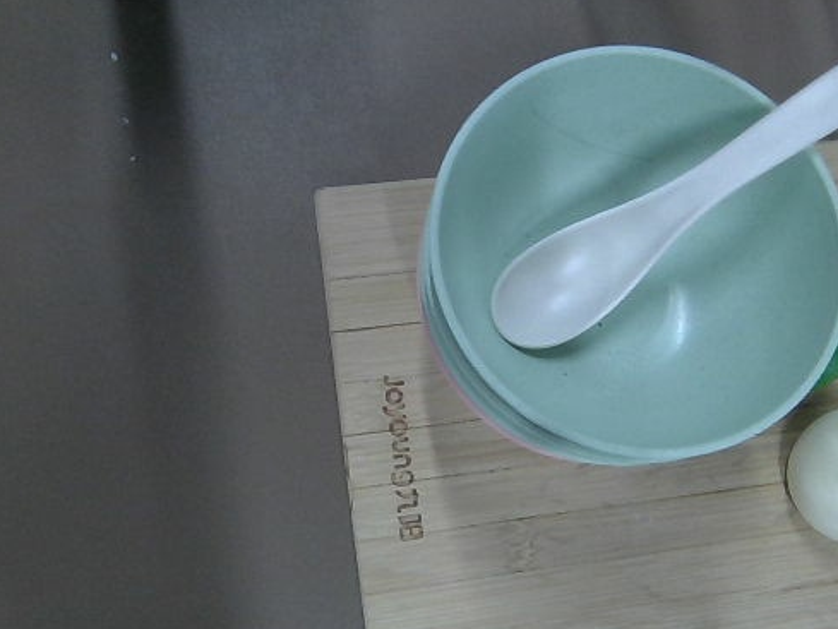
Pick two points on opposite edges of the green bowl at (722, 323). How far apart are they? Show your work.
Real size ~ 13.4 cm
Opposite edges: (490, 96), (784, 412)
Size in pixels = sqrt((784 - 490)**2 + (412 - 96)**2) = 432 px
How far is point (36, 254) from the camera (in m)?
0.341
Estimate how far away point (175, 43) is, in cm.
35.5
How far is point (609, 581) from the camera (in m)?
0.346
